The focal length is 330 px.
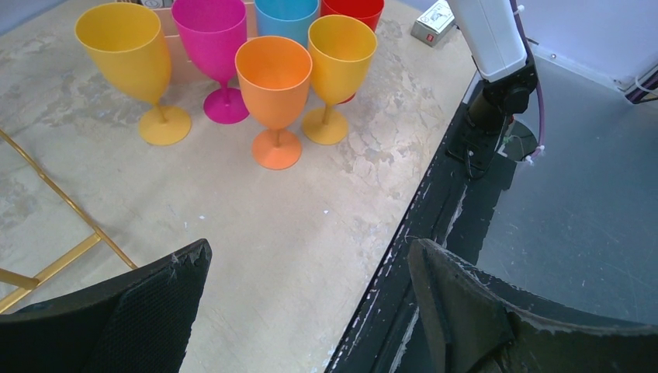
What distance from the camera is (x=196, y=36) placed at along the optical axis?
37.1 cm

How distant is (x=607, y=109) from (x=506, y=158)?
0.927 ft

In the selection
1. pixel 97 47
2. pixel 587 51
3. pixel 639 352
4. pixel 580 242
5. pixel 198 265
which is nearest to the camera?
pixel 639 352

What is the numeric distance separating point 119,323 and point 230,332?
1.070 feet

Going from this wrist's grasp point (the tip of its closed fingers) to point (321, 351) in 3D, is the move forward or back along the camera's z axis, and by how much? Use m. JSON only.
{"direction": "forward", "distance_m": 0.233}

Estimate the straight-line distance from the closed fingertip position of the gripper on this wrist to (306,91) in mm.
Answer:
266

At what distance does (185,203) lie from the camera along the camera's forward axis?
443 mm

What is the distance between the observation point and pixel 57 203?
1.378 feet

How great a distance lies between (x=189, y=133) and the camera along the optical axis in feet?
1.629

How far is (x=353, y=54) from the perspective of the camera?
0.435 metres

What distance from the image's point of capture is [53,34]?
554 mm

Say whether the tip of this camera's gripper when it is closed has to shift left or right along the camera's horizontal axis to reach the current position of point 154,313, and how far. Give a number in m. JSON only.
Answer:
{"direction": "left", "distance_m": 0.047}

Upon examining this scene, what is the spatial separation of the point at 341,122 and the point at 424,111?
0.501 ft

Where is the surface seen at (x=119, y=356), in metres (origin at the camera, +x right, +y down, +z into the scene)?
(-0.055, 0.042, 0.084)

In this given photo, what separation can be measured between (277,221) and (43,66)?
45.3cm

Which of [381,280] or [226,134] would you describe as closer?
[381,280]

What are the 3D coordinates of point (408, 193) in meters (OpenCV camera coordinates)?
(0.111, 0.006, 0.497)

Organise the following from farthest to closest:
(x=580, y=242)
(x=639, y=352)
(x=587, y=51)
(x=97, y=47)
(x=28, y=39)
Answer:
(x=587, y=51)
(x=28, y=39)
(x=580, y=242)
(x=97, y=47)
(x=639, y=352)

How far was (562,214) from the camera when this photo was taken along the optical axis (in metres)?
0.506

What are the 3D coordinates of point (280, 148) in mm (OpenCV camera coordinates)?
(-80, -61, 499)

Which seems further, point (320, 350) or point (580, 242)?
point (580, 242)

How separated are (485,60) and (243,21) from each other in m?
0.295

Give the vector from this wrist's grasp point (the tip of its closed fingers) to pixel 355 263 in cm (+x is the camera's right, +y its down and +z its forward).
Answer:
(3.6, 7.0, 28.8)

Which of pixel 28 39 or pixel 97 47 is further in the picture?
pixel 28 39

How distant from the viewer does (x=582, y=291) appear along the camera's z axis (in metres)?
0.450

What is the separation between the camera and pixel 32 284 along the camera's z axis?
12.89 inches

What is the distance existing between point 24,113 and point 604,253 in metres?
0.866
